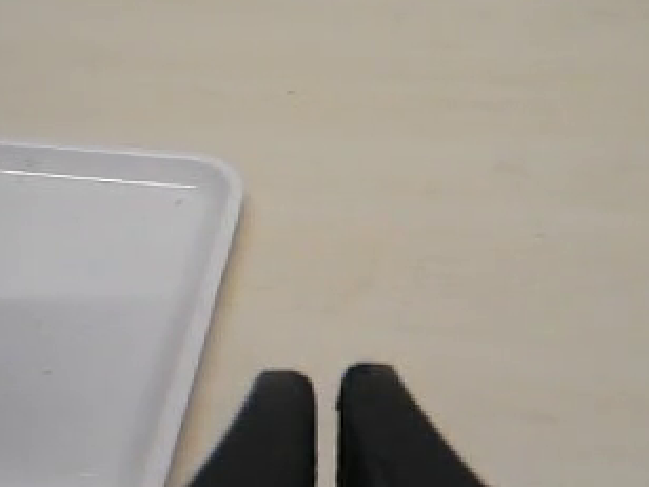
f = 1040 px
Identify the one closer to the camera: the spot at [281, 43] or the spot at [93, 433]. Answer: the spot at [93, 433]
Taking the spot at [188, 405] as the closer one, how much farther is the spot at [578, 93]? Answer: roughly 20.1 cm
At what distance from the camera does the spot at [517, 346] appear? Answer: roughly 40.6 cm
